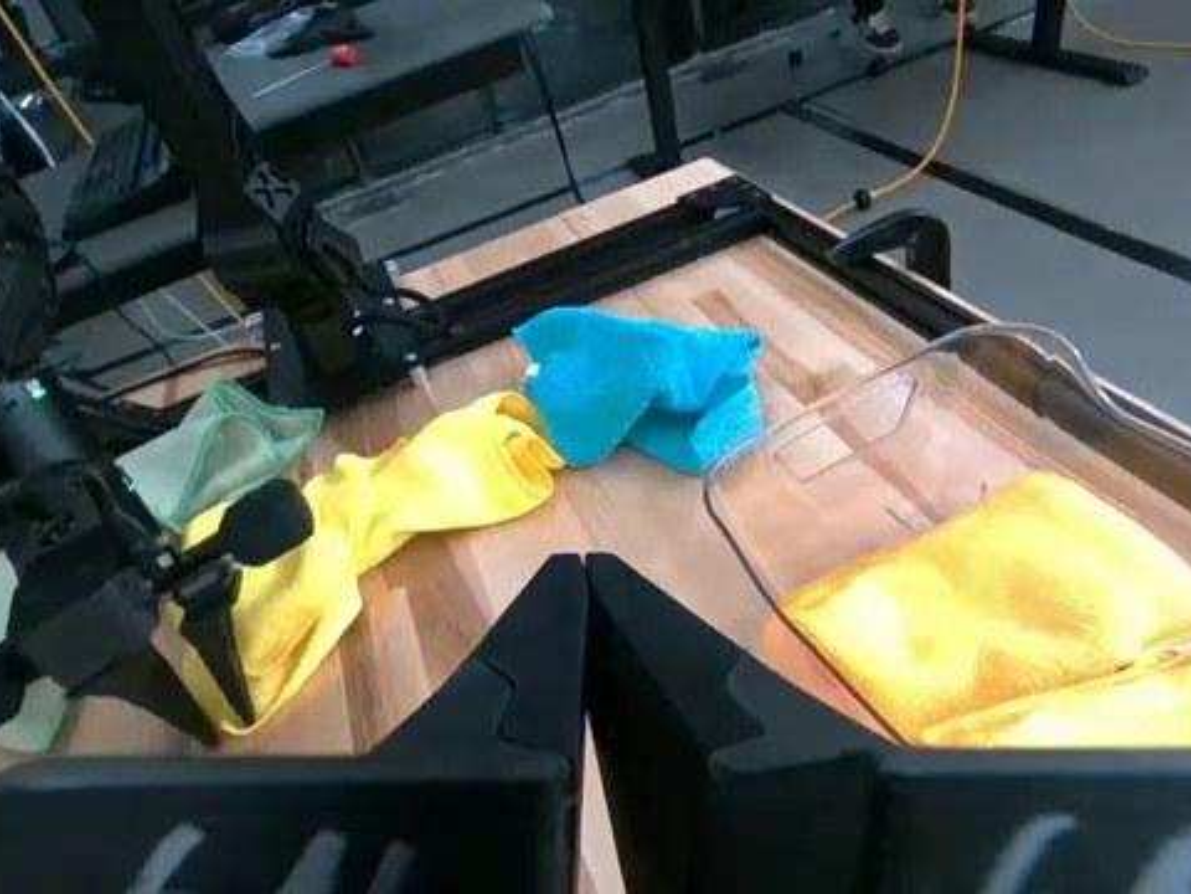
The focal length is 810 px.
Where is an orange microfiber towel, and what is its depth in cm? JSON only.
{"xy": [1021, 599], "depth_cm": 30.4}
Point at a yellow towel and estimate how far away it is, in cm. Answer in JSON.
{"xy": [462, 475], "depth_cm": 49.0}
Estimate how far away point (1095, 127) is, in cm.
246.6
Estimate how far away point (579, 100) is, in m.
3.530
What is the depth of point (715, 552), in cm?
42.9
